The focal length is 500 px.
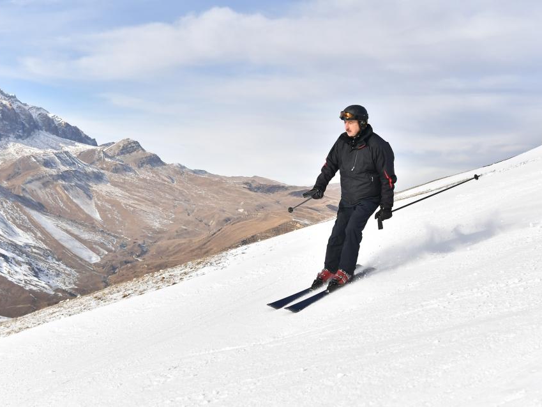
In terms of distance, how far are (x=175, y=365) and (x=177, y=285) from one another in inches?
241

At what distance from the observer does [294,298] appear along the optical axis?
689 cm

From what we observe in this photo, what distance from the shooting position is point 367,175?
23.4 ft

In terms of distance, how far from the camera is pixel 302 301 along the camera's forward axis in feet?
21.2

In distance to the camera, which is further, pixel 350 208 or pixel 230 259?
pixel 230 259

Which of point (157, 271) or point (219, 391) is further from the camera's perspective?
point (157, 271)

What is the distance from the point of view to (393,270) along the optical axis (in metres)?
7.30

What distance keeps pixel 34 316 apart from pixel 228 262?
23.9 ft

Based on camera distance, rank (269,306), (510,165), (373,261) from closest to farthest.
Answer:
1. (269,306)
2. (373,261)
3. (510,165)

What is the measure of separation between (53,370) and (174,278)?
297 inches

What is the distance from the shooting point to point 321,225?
15735mm

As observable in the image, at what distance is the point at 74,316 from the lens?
967cm

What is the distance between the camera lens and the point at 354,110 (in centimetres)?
699

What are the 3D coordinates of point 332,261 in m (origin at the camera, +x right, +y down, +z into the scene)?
(0.92, 0.86, 7.50)

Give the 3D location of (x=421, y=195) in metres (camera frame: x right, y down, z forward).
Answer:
(6.17, -0.31, 20.62)

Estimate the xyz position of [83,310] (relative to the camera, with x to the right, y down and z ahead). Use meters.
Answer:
(-5.01, 2.85, 13.55)

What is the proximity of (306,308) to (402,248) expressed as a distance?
347 centimetres

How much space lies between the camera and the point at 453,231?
9.47 meters

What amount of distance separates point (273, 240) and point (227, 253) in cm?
148

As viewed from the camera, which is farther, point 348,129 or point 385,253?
point 385,253

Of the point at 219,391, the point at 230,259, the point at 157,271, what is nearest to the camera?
the point at 219,391

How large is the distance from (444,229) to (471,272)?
413cm

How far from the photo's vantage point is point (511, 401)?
275 cm
